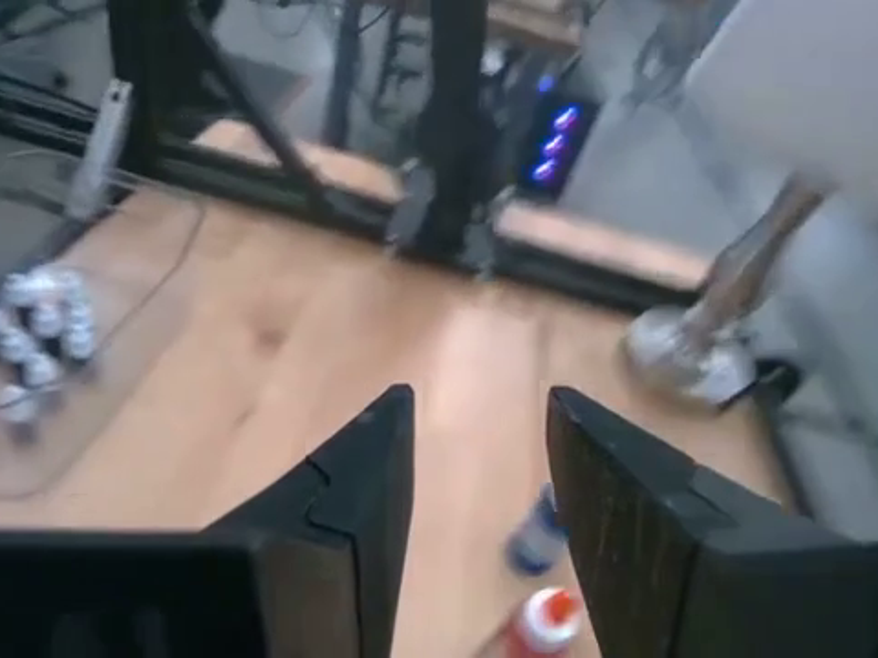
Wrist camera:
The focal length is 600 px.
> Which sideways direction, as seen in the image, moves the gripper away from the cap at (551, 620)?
Left
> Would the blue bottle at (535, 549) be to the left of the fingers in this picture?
No
